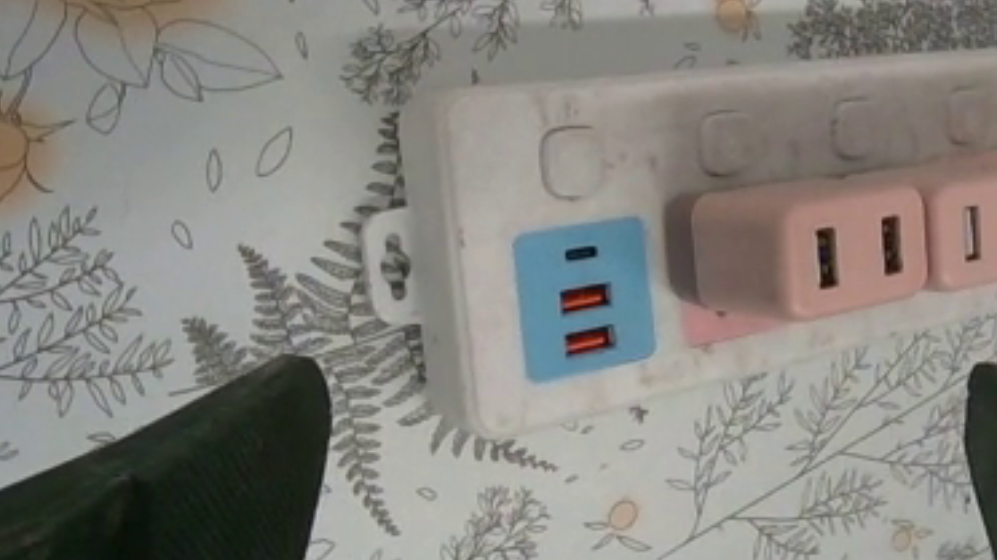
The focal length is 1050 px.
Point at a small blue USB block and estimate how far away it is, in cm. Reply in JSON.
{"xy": [585, 314], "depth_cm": 24.0}
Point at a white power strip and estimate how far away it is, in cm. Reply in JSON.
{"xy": [502, 159], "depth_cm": 22.7}
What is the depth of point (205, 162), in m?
0.225
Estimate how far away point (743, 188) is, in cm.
26.0
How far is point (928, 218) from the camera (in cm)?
23.2
